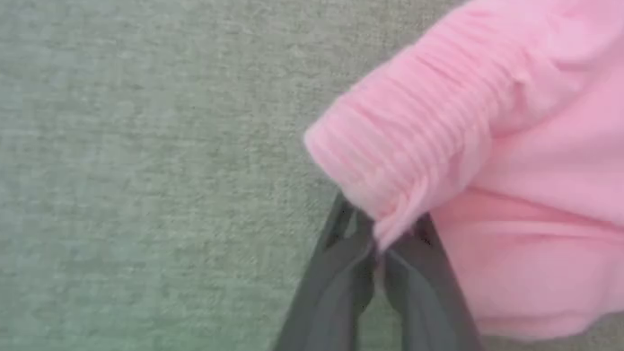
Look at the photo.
Question: How far is the spot at column 446, row 309 from the spot at column 283, row 77, in cm?
Answer: approx 7.0 cm

Question: What is the depth value of the spot at column 283, row 77, in cm?
Answer: I'd say 11.3 cm.

Question: In this photo, does the spot at column 446, row 309 lie less than 5.2 cm from the point the shot was taken from? Write 1 for yes and 0 for no.
Answer: 0

Question: Could you tell me how far apart the spot at column 272, row 90 and the spot at column 540, row 193 really are, in cm?
Answer: I get 6.9 cm.

